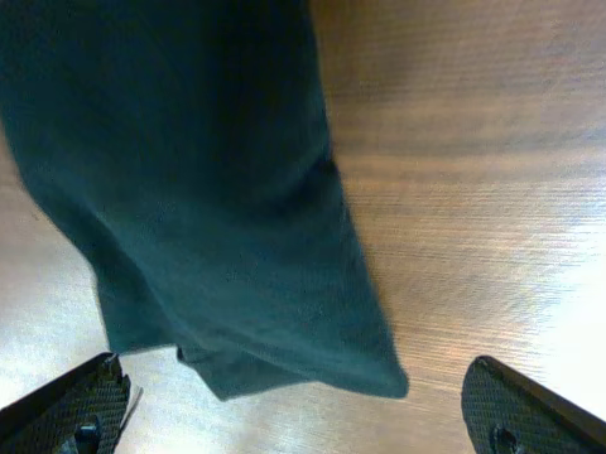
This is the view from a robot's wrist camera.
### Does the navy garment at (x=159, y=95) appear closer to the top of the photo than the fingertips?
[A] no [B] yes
[B]

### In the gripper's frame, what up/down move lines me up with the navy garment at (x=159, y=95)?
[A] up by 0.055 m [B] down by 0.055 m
[A]

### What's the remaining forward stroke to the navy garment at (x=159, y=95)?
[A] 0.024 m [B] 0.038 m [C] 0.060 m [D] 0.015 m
[C]

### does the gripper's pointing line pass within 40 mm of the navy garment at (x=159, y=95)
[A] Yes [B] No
[B]

